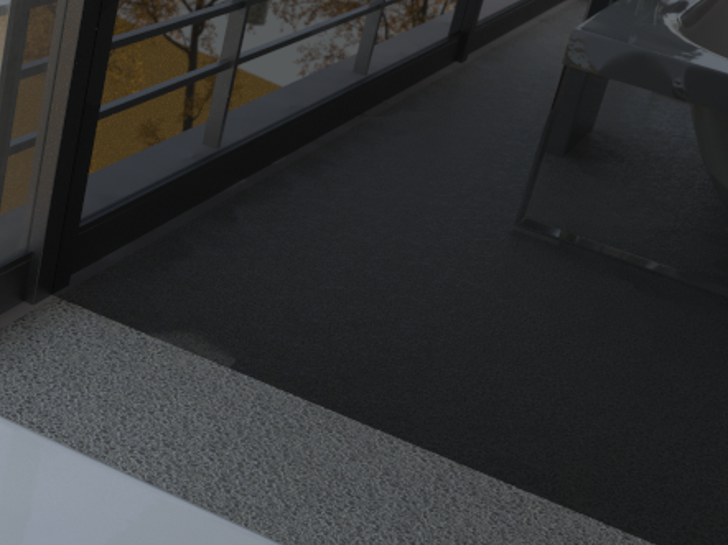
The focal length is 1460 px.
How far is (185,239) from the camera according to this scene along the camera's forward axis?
8.29 feet

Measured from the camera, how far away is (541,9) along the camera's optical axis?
220 centimetres

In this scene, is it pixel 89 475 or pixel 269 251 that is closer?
pixel 89 475

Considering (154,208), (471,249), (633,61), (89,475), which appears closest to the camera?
(89,475)

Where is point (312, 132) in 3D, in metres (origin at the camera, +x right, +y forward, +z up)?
(-0.09, 2.38, 0.23)

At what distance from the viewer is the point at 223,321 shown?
2548 mm

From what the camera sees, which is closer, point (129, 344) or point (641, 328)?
point (641, 328)

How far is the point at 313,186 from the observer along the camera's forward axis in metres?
2.41

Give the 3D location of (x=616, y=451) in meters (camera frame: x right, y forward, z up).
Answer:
(0.39, 2.36, -0.28)

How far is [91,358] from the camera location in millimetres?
2479

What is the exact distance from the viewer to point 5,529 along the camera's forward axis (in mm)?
1129

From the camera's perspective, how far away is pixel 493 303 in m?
2.36

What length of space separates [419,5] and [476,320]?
1.67 ft

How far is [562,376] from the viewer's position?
236 centimetres

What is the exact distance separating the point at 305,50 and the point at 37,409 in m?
0.72

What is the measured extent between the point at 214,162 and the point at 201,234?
13cm

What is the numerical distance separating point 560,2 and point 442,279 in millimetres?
476

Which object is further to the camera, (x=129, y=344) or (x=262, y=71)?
(x=129, y=344)

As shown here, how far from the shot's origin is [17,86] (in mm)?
5877

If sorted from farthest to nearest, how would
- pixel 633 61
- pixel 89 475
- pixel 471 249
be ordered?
pixel 471 249, pixel 633 61, pixel 89 475

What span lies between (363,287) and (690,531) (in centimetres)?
64

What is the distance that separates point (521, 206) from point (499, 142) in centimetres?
11

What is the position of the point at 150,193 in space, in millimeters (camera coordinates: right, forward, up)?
(-371, 2524, 138)
